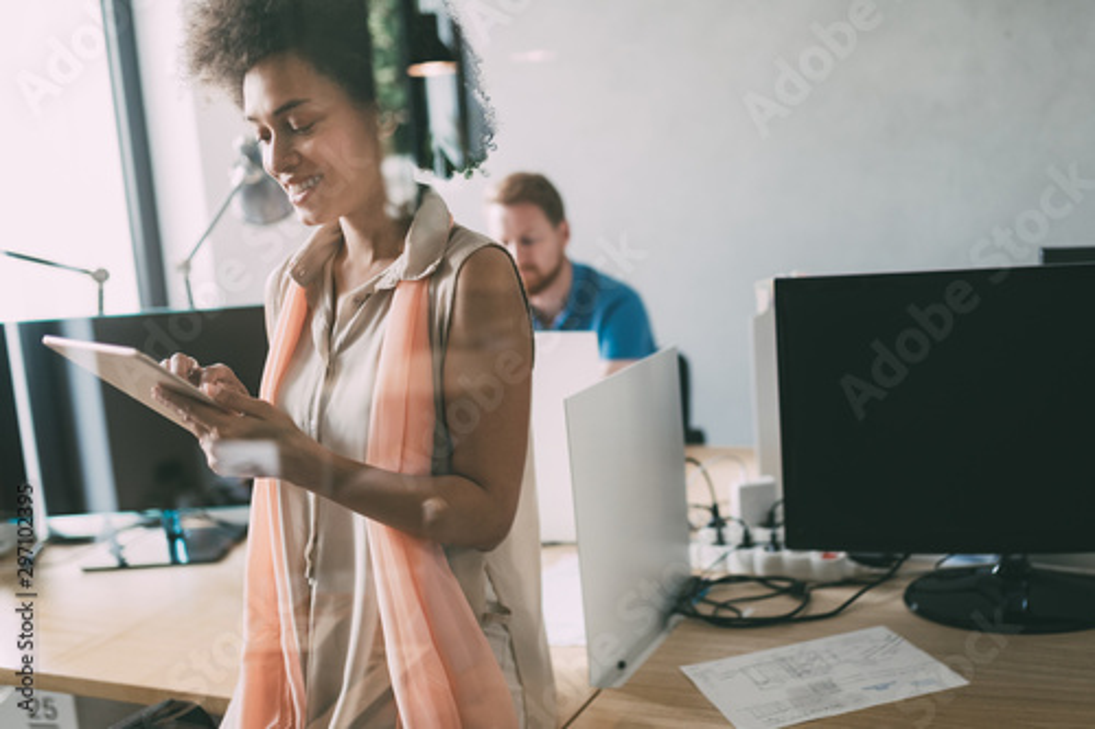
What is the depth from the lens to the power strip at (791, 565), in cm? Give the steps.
Edge pixels: (724, 561), (858, 570)
Physical size across the line of sight: about 19.9 cm
Size in the image = sqrt((858 - 724)^2 + (570 - 561)^2) = 134 px
Focal length: about 1000 px
Distance from the camera = focal length * physical size / size in the image = 1000 * 19.9 / 134 = 148.5 cm
